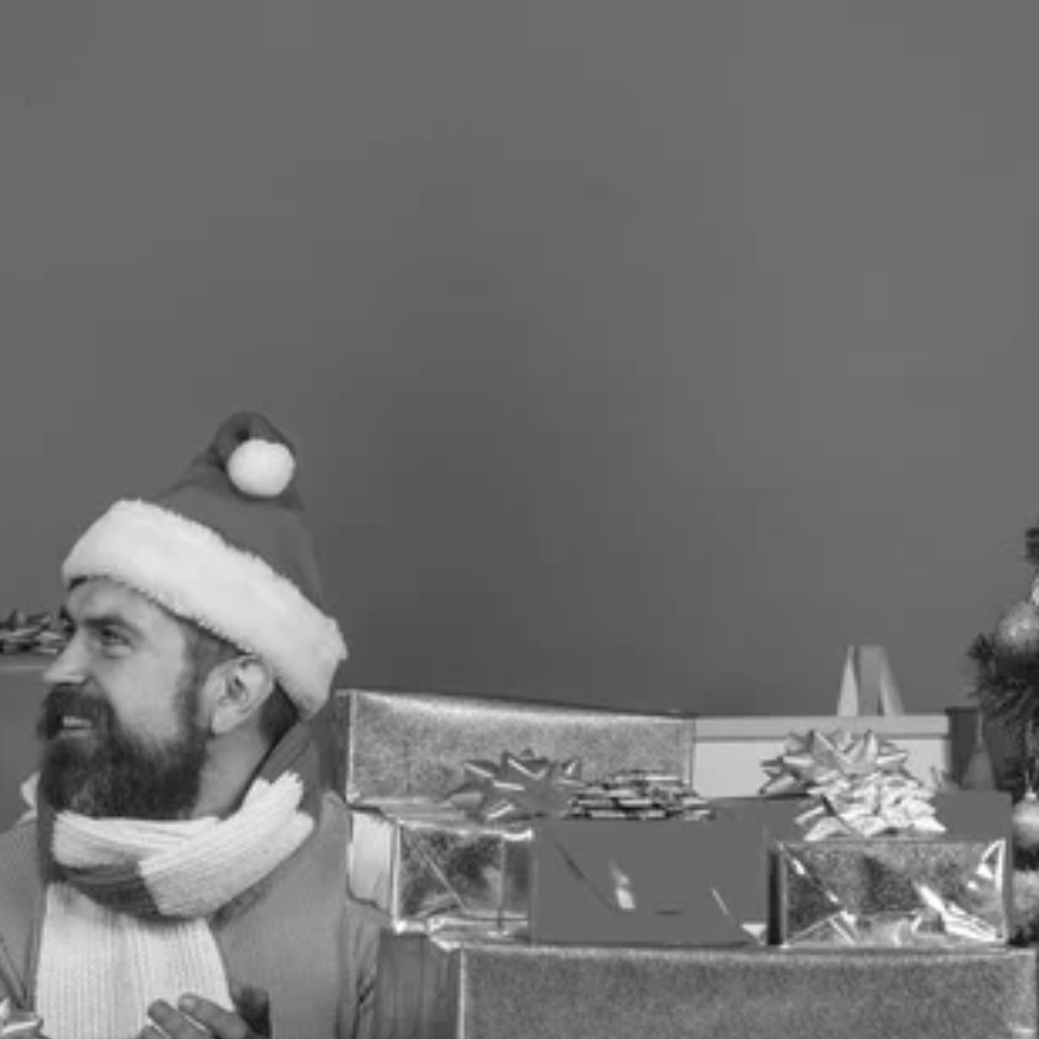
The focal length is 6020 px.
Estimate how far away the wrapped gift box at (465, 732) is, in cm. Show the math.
Endpoints: (329, 743), (693, 743)
True span ≈ 37.5 cm
Span in pixels = 693 - 329 = 364 px
Distance from the camera = focal length × true span / span in pixels = 6020 × 37.5 / 364 = 620.2 cm
